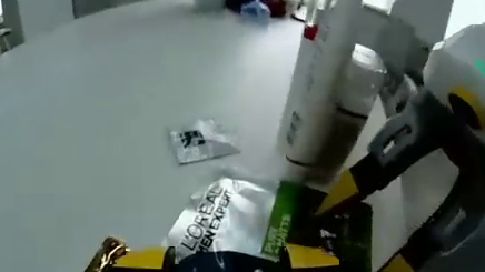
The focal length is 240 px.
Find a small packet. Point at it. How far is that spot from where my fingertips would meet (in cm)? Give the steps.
Where the fingertips would meet: pixel (215, 237), depth ≈ 12.4 cm
Small packet: pixel (203, 140), depth ≈ 24.6 cm
Ahead = object depth - fingertip depth = 24.6 - 12.4 = 12.2 cm
Right of the fingertips ≈ -1.5 cm
Down from the fingertips ≈ -5.7 cm
Total distance = √(ahead² + right² + down²) = √(12.2² + (-1.5)² + (-5.7)²) = 13.5 cm
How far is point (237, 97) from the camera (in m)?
0.317
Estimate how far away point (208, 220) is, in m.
0.177
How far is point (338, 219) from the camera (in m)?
0.177
